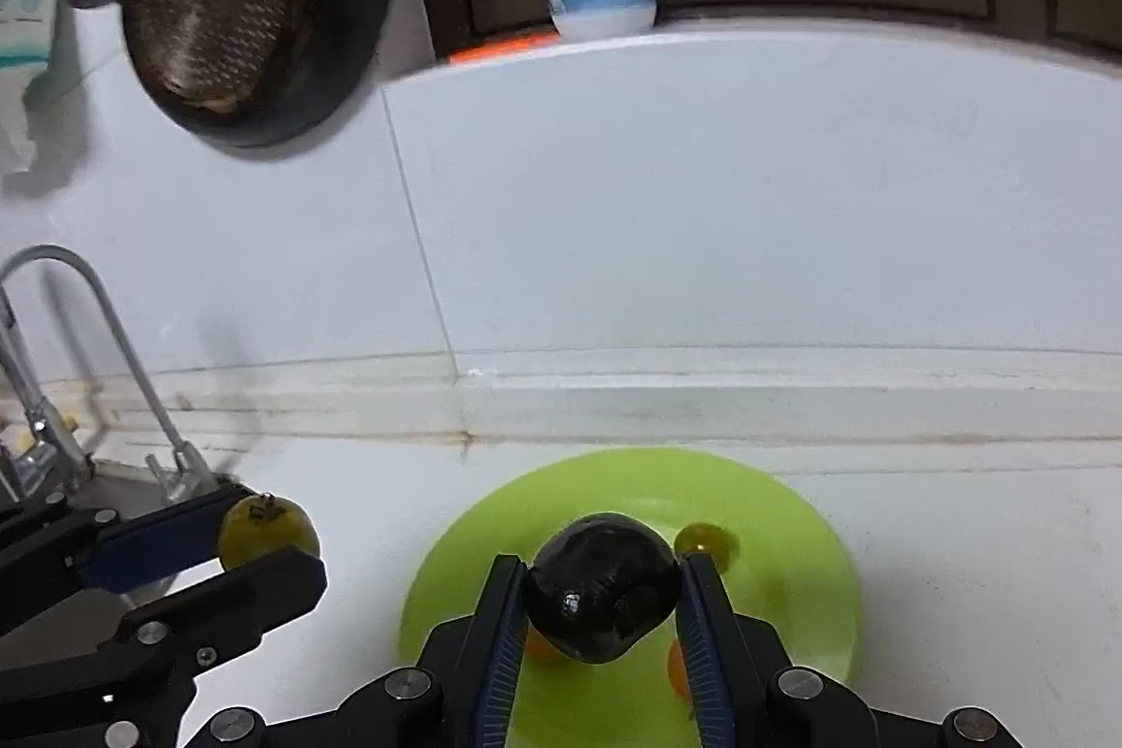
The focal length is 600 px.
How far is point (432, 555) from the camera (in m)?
0.31
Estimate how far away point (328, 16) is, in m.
0.24
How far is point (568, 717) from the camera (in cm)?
23.8
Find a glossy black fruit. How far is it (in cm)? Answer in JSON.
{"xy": [604, 602], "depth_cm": 10.6}
